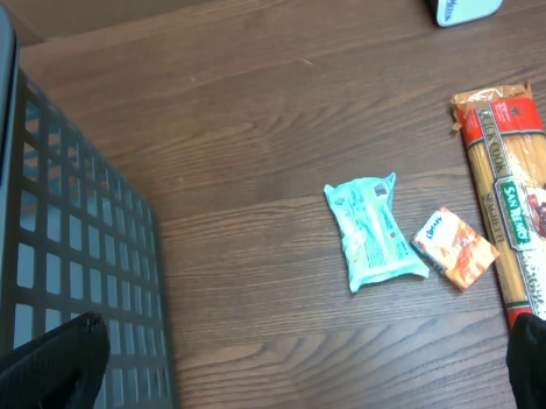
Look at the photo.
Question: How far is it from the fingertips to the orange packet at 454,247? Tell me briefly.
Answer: 331 millimeters away.

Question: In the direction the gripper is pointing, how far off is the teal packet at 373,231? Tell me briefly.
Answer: 280 millimeters more.

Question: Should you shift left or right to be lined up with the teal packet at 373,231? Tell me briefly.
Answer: I'd say right.

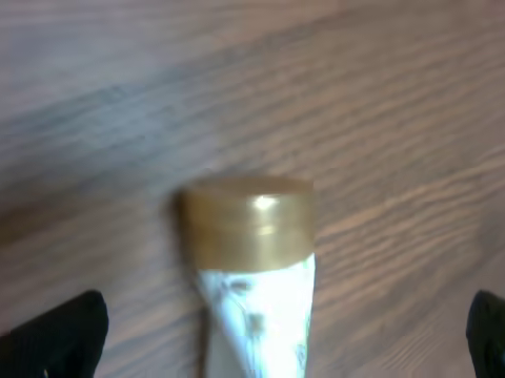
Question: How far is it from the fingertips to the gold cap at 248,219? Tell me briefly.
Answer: 36 millimeters away.

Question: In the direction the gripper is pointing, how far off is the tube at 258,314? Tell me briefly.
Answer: 20 millimeters more.

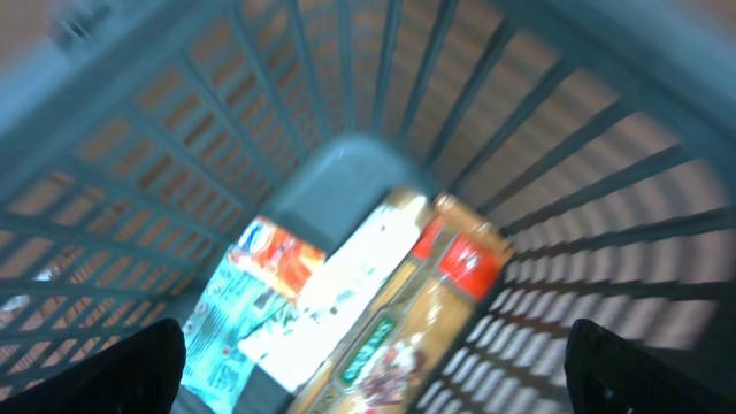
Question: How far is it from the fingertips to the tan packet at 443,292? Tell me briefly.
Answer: 256 millimeters away.

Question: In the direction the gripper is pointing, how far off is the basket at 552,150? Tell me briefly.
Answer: 156 millimeters more.

